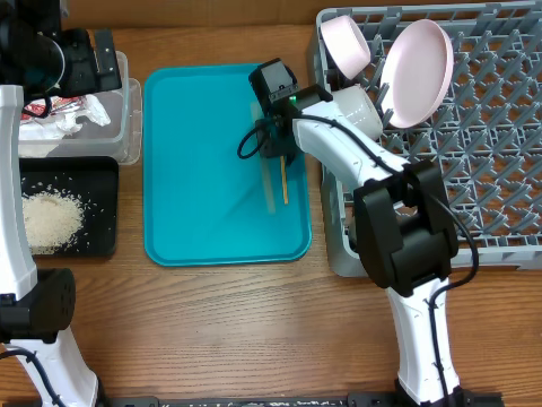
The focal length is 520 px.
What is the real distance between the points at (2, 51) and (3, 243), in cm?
15.2
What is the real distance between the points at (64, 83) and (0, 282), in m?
0.24
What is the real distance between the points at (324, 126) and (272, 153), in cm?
24.0
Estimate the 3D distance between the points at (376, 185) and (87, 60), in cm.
33.8
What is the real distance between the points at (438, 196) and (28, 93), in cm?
45.8
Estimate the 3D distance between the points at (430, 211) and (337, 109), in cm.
19.3
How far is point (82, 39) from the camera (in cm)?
55.5
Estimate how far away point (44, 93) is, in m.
0.57
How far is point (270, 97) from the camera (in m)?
0.76
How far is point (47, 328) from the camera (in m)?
0.46
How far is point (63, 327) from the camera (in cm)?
50.6
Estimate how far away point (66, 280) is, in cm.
51.3
